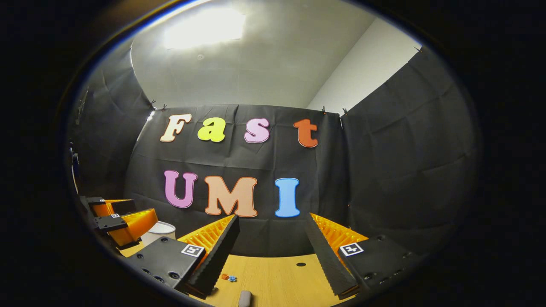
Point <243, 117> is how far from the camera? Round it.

About 53 inches

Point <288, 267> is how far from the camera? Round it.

About 25 inches

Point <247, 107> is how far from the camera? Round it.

About 56 inches

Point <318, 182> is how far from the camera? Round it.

About 44 inches

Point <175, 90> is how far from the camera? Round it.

About 85 inches

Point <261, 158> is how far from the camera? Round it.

About 46 inches

